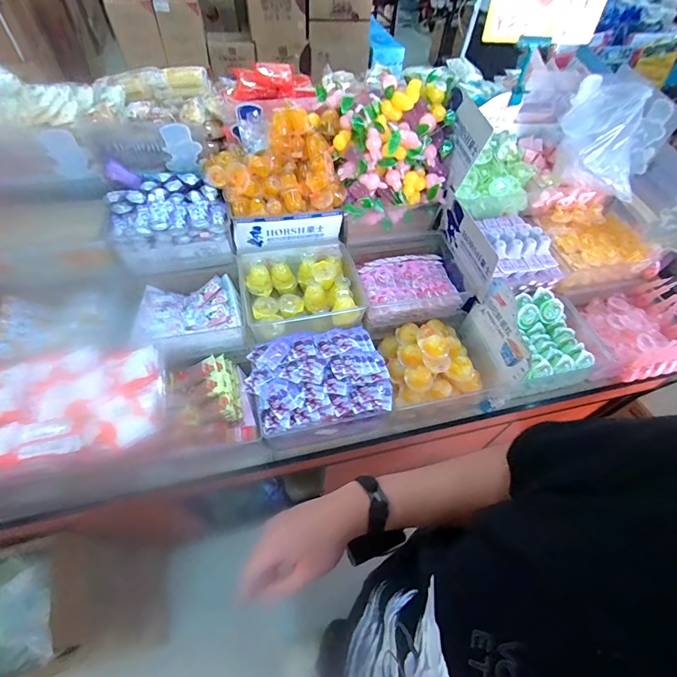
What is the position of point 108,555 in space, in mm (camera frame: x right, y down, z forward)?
(-754, 709, 1220)

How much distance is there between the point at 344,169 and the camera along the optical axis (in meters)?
1.006

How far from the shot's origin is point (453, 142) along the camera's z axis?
3.268 feet

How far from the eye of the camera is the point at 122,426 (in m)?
0.696

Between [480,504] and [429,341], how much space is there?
0.557 metres

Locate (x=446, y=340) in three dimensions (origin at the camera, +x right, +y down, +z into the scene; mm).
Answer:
(276, 4, 955)

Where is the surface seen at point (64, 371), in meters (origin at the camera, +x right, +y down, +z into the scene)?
(-0.527, 0.063, 0.718)

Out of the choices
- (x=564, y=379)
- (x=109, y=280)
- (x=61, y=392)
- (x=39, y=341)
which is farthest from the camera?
(x=564, y=379)

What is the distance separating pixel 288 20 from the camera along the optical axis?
2247mm

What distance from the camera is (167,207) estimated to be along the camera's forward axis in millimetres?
937

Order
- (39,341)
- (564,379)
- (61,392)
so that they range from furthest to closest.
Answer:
(564,379) > (39,341) > (61,392)

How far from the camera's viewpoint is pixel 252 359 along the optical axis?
2.982 ft

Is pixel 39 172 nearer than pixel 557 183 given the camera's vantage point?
Yes

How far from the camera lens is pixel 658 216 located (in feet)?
3.352

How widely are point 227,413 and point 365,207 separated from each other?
2.082ft

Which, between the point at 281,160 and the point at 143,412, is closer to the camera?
the point at 143,412

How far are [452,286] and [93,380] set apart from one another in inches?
35.38

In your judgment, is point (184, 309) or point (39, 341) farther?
point (184, 309)

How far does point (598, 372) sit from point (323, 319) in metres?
0.767

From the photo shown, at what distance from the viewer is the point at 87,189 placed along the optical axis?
96.8 centimetres

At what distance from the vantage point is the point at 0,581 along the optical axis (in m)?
0.932

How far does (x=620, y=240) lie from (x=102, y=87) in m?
1.564

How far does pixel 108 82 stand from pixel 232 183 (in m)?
0.560
